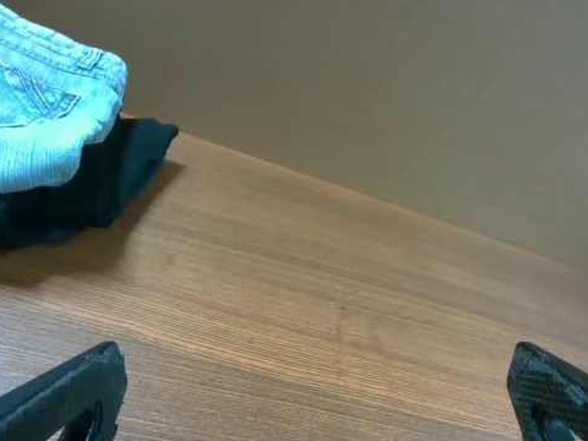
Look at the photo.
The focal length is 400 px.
Question: Let me know the depth of point 147,75. (Unit: centimetres) Leave out the unit.
Answer: 57.2

Question: If you stretched a string from point 147,75 straight to point 181,256, how long would it be? (Unit: centimetres) Leave out the unit.
Answer: 32.5

Question: What's the depth of point 181,256 in this frame? (Unit: centimetres) Leave out the unit.
Answer: 37.6

Question: What distance separates point 98,114 from point 184,268? (Unit: centimetres) Leave out the unit.
Answer: 15.7

Question: Between point 98,114 and point 504,56, how much farther out is the latter? (Unit: centimetres) Leave out the unit.
Answer: 14.6

Question: does the camera sit more than 87 cm from point 391,259
Answer: nope

Question: Depth-wise, point 184,268 or point 391,137: which comes first?
Answer: point 184,268

